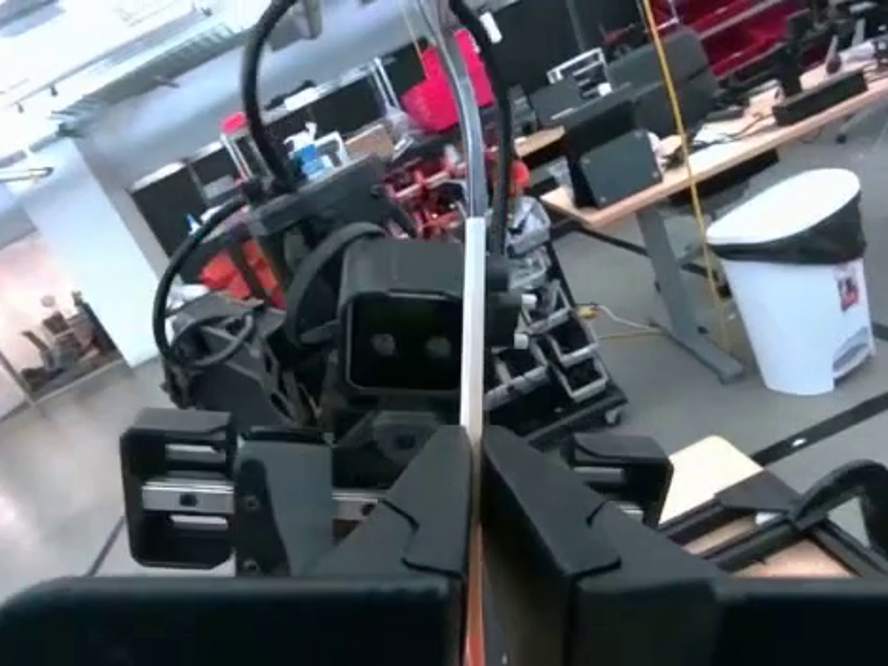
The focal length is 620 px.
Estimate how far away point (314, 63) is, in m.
4.391
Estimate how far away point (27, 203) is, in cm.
462.3
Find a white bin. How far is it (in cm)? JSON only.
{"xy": [784, 243], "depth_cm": 172.5}
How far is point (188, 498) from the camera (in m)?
0.206
